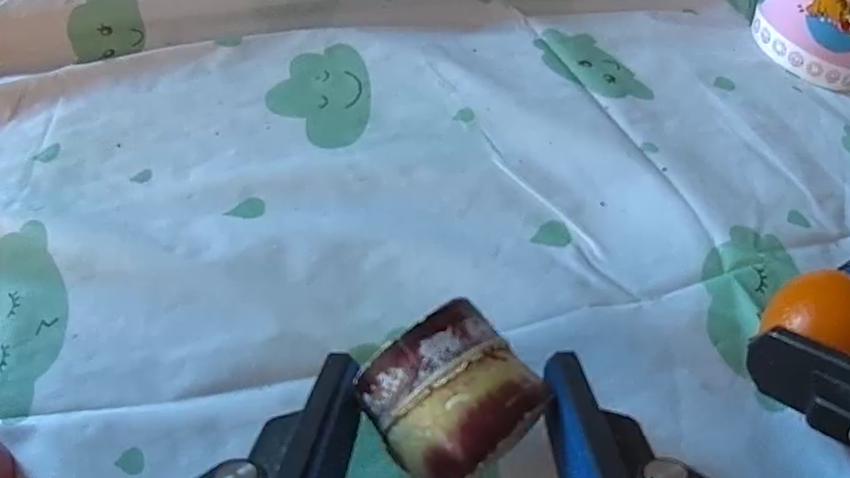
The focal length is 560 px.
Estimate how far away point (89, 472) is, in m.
0.111
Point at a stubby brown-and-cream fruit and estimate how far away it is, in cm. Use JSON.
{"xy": [451, 407], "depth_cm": 9.5}
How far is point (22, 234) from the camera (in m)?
0.158
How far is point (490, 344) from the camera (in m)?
0.105
